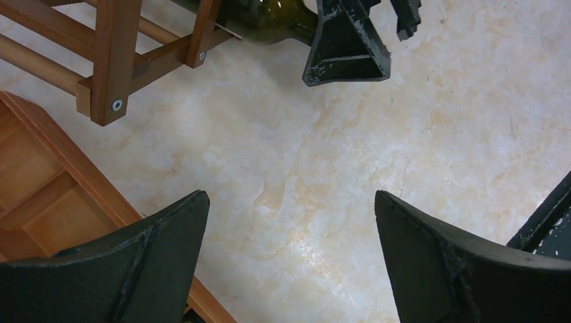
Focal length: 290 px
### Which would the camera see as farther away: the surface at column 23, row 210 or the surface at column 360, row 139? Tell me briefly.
The surface at column 360, row 139 is further away.

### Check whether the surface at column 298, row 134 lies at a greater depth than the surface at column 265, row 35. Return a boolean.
True

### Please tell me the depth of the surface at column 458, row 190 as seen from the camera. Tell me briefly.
Its depth is about 36.1 centimetres.

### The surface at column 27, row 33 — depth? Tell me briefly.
It's 31.1 centimetres away.

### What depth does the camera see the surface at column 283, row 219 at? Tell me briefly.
It's about 32.7 centimetres away.

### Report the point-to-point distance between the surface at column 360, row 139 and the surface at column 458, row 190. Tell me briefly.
Straight line: 14.1 centimetres.

